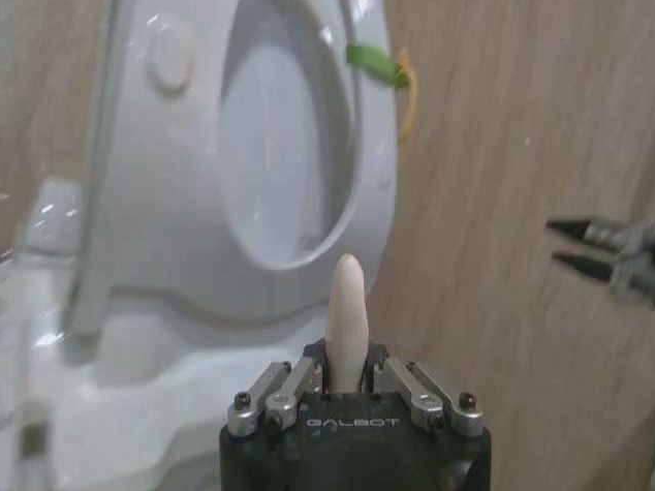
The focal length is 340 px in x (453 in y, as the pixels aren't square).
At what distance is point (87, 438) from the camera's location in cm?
30.2

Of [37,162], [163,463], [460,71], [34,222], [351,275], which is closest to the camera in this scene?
[351,275]

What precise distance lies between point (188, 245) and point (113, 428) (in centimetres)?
14.9

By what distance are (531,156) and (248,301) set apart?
22.43 inches

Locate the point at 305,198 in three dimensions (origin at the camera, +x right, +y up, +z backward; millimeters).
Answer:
(-33, 52, -505)

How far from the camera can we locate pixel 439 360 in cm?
73.7

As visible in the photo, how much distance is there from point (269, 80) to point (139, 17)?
7.75 inches

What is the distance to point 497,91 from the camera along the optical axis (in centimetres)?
67.7

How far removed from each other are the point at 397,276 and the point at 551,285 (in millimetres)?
328

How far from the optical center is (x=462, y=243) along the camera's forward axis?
0.718 meters

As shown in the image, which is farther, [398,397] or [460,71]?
[460,71]

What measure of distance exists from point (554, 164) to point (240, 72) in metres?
0.566

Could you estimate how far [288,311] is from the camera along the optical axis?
45.4cm

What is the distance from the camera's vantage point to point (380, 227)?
18.94 inches

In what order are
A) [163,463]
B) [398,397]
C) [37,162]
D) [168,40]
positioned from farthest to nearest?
[37,162]
[163,463]
[168,40]
[398,397]

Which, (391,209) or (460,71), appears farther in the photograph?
(460,71)

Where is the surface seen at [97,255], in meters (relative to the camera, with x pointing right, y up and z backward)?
(-0.195, -0.007, -0.284)

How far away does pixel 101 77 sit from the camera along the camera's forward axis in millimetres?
261

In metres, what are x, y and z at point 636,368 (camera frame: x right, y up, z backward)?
(0.484, -0.144, -0.509)

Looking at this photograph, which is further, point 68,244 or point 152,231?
point 68,244

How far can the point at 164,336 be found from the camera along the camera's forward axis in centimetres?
36.2

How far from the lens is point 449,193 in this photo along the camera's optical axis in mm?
742

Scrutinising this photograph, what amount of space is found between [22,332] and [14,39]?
39.3cm
